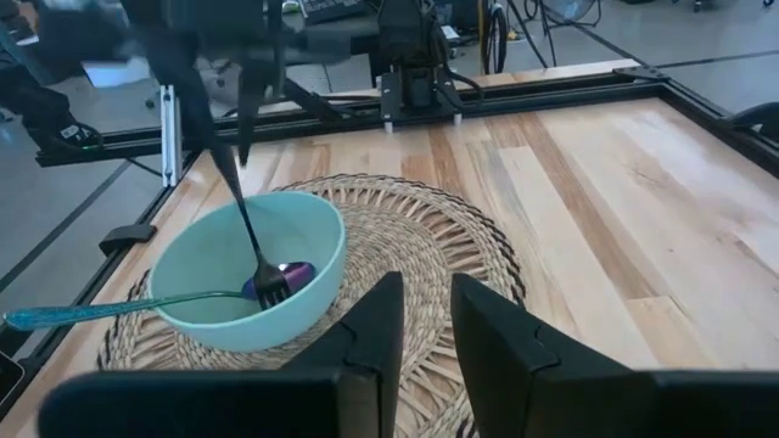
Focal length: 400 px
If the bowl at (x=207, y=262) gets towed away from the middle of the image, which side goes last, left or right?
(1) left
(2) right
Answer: 2
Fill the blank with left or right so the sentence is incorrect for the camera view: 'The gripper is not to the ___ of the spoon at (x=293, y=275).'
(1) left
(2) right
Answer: 2
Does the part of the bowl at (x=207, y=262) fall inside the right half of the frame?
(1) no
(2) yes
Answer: 1
